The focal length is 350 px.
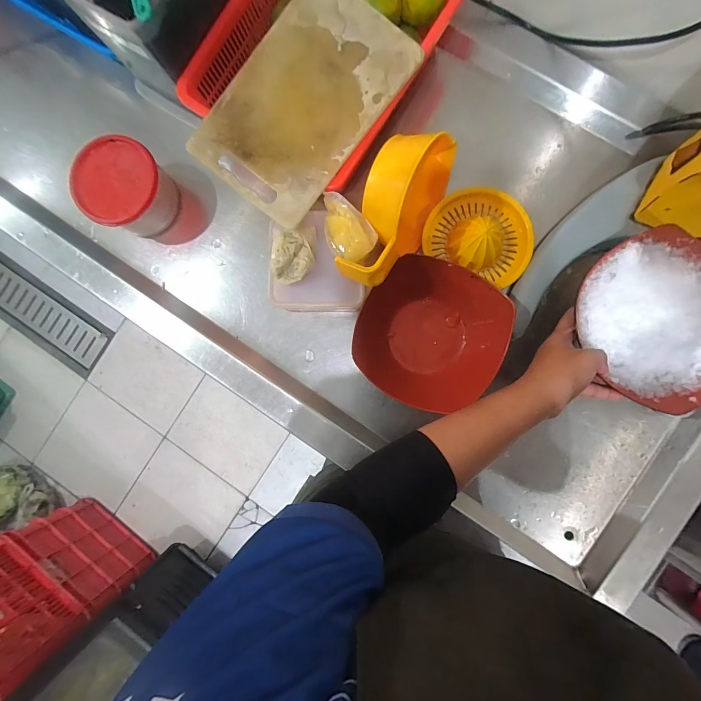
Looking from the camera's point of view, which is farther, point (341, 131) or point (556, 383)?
point (341, 131)

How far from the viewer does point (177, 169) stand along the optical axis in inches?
20.34

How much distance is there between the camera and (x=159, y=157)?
528 mm

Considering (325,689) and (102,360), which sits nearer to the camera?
(325,689)

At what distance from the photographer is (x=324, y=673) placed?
0.149 metres

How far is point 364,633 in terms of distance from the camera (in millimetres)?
170

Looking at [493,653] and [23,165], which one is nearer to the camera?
[493,653]

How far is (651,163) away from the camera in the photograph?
16.36 inches

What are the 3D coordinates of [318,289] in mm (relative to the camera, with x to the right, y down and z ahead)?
(-40, -75, 429)

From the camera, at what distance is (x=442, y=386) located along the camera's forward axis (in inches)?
16.17

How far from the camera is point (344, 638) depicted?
168mm

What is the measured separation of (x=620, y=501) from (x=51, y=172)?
3.014ft

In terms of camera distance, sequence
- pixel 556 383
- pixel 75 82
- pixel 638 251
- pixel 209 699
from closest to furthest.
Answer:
pixel 209 699
pixel 556 383
pixel 638 251
pixel 75 82

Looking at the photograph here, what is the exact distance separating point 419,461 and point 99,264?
503 millimetres

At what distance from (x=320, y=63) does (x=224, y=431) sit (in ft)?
4.359

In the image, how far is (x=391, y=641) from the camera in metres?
0.168

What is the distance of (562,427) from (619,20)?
47.8 cm

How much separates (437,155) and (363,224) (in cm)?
13.3

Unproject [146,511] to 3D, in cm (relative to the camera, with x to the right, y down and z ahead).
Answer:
(-91.3, 71.8, 155.0)

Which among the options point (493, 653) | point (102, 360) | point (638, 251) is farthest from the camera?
point (102, 360)

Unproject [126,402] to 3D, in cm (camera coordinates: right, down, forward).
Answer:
(-96.5, 22.3, 149.4)

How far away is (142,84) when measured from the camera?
505mm

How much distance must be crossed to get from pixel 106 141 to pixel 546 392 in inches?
22.72
